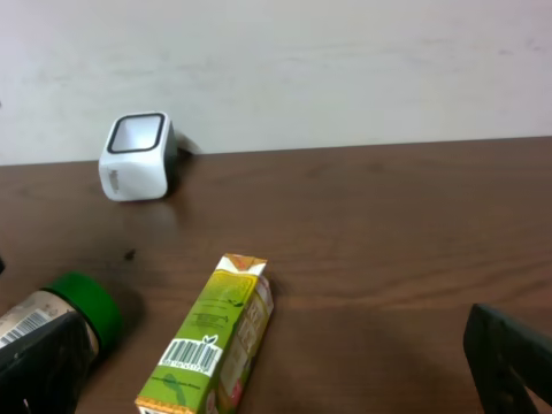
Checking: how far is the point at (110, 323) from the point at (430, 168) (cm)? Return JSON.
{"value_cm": 44.0}

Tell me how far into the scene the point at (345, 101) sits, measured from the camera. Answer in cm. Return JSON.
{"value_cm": 57.0}

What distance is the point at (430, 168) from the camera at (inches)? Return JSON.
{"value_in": 20.5}

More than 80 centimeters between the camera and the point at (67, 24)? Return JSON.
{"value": false}

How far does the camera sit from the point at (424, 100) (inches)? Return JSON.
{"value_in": 22.1}

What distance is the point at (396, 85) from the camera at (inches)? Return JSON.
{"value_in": 21.7}

